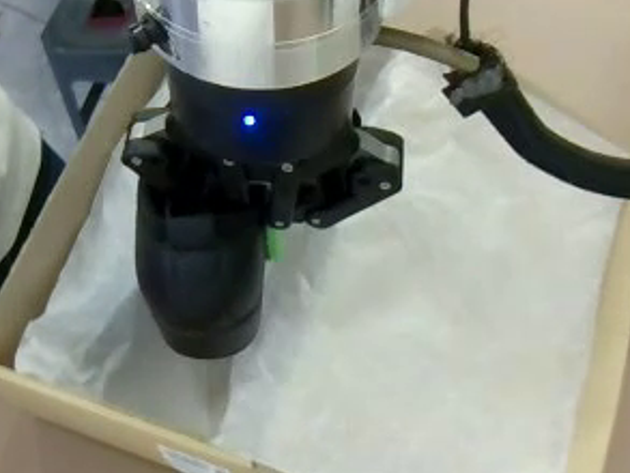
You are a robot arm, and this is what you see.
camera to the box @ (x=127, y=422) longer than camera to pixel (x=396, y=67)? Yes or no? no
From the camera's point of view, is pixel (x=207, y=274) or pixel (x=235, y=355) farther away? pixel (x=235, y=355)
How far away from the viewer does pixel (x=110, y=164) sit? 598 mm
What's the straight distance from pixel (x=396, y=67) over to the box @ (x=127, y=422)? 311 mm
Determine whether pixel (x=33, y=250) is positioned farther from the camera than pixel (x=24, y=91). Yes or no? no
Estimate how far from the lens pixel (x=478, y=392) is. 500 mm
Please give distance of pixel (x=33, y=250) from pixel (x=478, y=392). 323 mm
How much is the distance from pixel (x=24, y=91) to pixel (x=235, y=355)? 1746 mm
